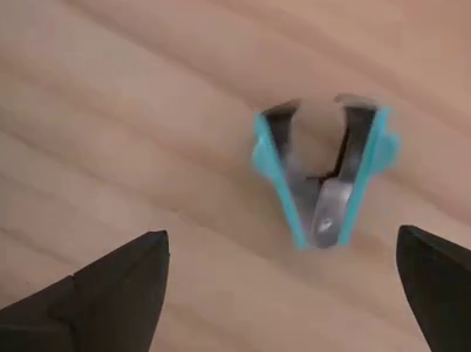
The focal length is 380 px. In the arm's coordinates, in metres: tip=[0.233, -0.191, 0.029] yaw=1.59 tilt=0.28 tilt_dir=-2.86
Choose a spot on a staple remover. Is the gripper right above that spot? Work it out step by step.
Staple remover: at (326, 179)
Where the gripper would land: (284, 220)
Error right in the picture ≈ 0.014 m
Error up in the picture ≈ 0.016 m
Picture right, in the arm's axes = (cos(yaw), sin(yaw)) = (cos(1.59), sin(1.59)) = (-0.019, 1.000)
Picture up, in the arm's axes = (-sin(yaw), cos(yaw)) = (-1.000, -0.019)
Move = error right × picture right + error up × picture up = 0.014 × (-0.019, 1.000) + 0.016 × (-1.000, -0.019) = (-0.016, 0.014) m
New position = tip + move = (0.233, -0.191) + (-0.016, 0.014) = (0.217, -0.177) m
Length of the move = √((-0.016)² + 0.014²) = 0.021 m
Lined up (within 0.02 m)? 0.021 ≥ 0.02, so no
